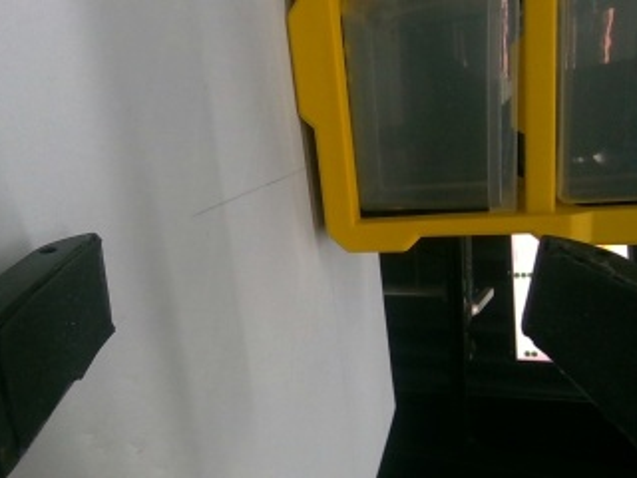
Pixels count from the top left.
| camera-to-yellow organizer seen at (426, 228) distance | 9 inches. |
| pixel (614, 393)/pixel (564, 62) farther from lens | Pixel (564, 62). |
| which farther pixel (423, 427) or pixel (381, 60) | Pixel (423, 427). |
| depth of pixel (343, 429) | 11 inches. |
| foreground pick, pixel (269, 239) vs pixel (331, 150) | Pixel (269, 239). |
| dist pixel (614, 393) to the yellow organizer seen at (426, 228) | 6 inches. |
